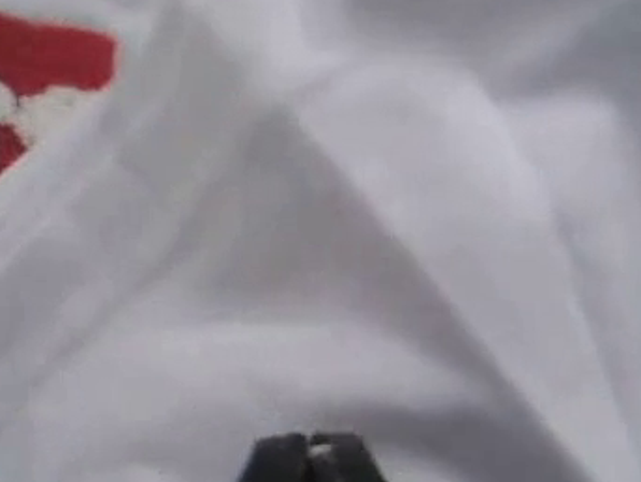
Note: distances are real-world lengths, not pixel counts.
Straight-line distance, the spot at pixel 341,454 to the spot at pixel 630,25: 3.4 inches.
Measured point to point, the spot at pixel 591,255 and the spot at pixel 49,228 are 3.7 inches apart.
Judging by eye, the spot at pixel 598,331 is 6.1 inches from the camera.
Relative to the camera, the spot at pixel 427,307 sits at a depth of 5.9 inches.
